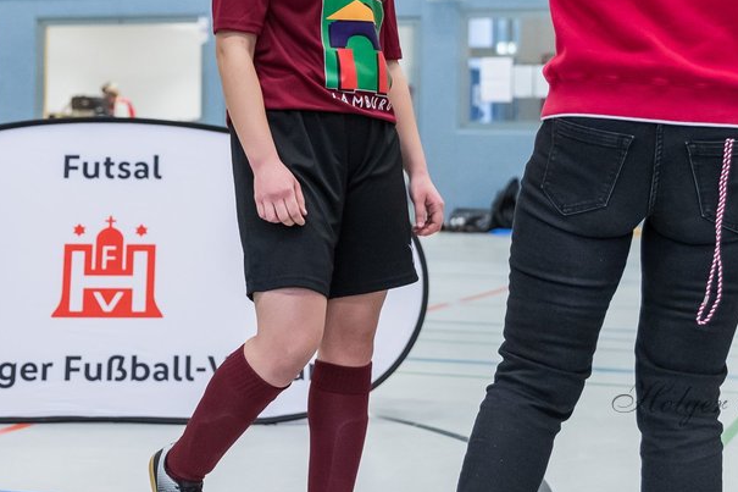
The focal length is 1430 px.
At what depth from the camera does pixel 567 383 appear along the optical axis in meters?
2.23

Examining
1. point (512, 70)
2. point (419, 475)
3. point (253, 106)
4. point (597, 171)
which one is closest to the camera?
point (597, 171)

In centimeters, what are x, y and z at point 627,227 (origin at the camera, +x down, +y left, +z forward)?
(-3, -39, 217)

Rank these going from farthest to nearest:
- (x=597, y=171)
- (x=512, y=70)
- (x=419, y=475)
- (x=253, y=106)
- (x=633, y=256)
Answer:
(x=512, y=70), (x=633, y=256), (x=419, y=475), (x=253, y=106), (x=597, y=171)

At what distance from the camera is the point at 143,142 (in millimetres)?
4654

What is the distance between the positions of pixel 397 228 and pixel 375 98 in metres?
0.28

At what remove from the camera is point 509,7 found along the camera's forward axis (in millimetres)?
16353

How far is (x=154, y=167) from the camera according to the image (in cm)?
464

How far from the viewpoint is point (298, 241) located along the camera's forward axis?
2832 millimetres

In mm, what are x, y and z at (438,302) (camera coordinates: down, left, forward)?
(324, -404, 8409)

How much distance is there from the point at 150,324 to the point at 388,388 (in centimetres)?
113

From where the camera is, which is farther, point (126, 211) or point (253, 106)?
point (126, 211)

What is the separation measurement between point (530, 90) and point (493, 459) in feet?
48.4

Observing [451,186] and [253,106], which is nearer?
[253,106]

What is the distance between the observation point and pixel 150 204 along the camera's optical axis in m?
4.64

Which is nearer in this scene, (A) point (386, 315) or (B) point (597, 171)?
(B) point (597, 171)

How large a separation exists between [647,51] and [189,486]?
57.2 inches

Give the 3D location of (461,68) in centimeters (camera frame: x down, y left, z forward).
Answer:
(-208, -109, 1679)

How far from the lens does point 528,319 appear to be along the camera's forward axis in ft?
7.20

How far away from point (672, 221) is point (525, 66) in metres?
14.7

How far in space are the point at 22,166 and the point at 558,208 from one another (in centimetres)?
286

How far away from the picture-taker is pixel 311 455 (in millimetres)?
3103

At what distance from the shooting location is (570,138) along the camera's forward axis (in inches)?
85.1
